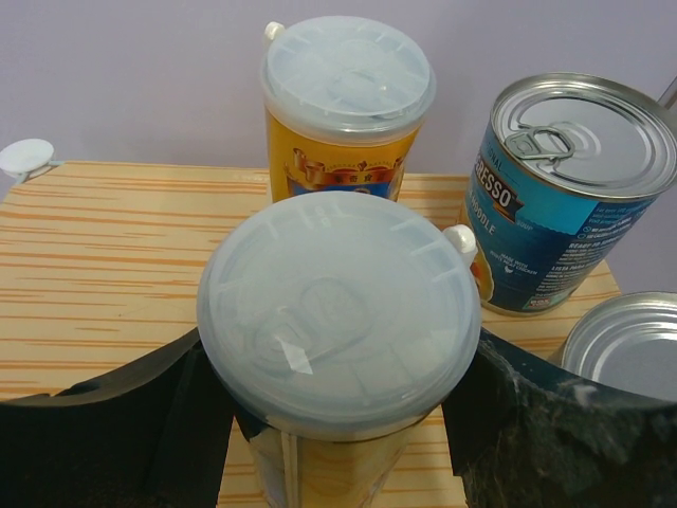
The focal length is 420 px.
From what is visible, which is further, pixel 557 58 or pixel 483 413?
pixel 557 58

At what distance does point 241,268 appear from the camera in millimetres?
97

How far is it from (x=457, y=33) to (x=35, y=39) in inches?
14.29

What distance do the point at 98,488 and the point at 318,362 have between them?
0.136 ft

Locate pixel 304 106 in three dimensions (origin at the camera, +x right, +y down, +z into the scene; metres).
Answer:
(-0.013, -0.053, 0.144)

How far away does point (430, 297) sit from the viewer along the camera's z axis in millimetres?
94

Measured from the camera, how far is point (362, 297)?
0.093 metres

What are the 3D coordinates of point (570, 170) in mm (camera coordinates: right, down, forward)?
(100, -39, 180)

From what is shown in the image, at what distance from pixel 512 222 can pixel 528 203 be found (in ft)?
0.048

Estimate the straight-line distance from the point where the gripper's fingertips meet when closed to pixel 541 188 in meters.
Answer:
0.103

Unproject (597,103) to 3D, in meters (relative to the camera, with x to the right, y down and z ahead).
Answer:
(0.127, -0.077, 0.204)

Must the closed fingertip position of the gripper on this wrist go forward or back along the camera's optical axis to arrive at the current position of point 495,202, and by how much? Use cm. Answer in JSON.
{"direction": "forward", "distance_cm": 5.2}

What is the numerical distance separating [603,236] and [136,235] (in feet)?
0.874

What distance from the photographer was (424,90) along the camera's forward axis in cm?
15.3

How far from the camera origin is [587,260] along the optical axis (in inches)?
8.06

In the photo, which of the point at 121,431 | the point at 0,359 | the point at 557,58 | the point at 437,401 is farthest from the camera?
the point at 557,58

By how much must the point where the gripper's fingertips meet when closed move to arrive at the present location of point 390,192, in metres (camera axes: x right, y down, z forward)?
(0.021, -0.047, 0.028)

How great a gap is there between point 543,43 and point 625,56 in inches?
3.62

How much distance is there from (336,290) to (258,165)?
401 millimetres

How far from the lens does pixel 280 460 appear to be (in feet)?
0.343

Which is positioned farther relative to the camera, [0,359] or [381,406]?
[0,359]

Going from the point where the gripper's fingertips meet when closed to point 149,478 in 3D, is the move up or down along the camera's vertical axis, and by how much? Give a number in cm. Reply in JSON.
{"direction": "down", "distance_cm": 2.1}

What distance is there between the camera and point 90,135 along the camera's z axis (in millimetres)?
419

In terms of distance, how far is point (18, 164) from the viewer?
28.7cm

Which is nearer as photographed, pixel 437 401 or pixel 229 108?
pixel 437 401

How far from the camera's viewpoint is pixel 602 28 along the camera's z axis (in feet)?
1.243

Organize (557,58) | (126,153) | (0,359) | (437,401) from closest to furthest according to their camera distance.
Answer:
1. (437,401)
2. (0,359)
3. (557,58)
4. (126,153)
